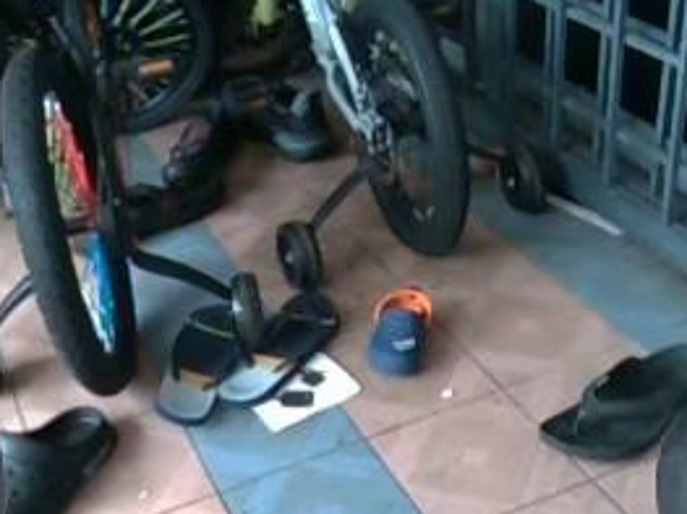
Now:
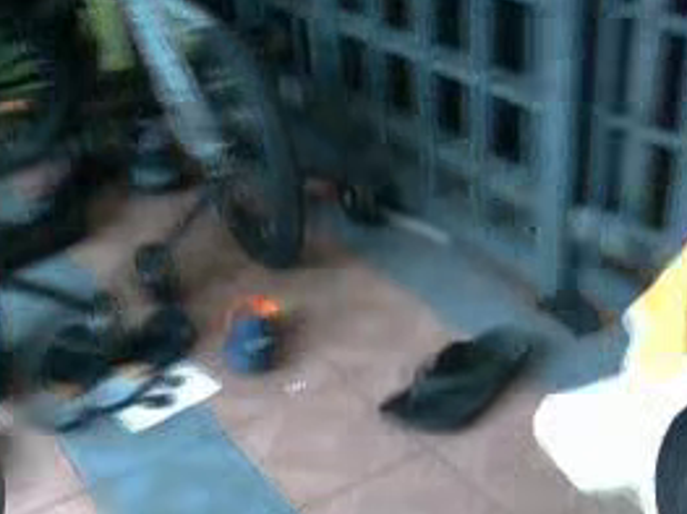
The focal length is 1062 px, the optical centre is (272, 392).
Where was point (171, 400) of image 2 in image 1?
[309, 398]
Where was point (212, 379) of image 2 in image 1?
[354, 378]
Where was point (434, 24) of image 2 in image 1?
out of view
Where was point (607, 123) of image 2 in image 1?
out of view
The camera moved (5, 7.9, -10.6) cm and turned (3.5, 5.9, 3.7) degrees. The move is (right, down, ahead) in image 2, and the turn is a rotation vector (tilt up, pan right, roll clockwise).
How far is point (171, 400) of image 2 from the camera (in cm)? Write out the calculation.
Match in image 1: (309, 398)
Lens distortion: small
Corrected for the turn = (309, 398) rotated by (-3.5, -5.9, -3.7) degrees = (202, 464)
Disparity in y = 464 - 400 = 64 px
Pixels from centre = 464 - 392 = 72 px
Depth = (focal length * move down - pixels from centre * move ahead) / disparity = (1062 * 7.9 - 72 * (-10.6)) / 64 = (8389.8 - (-763.2)) / 64 = 9153 / 64 = 143.0 cm
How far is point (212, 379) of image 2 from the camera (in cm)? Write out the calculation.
Match in image 1: (354, 378)
Lens distortion: small
Corrected for the turn = (354, 378) rotated by (-3.5, -5.9, -3.7) degrees = (246, 441)
Disparity in y = 441 - 379 = 62 px
Pixels from centre = 441 - 392 = 49 px
Depth = (focal length * move down - pixels from centre * move ahead) / disparity = (1062 * 7.9 - 49 * (-10.6)) / 62 = (8389.8 - (-519.4)) / 62 = 8909.2 / 62 = 143.7 cm
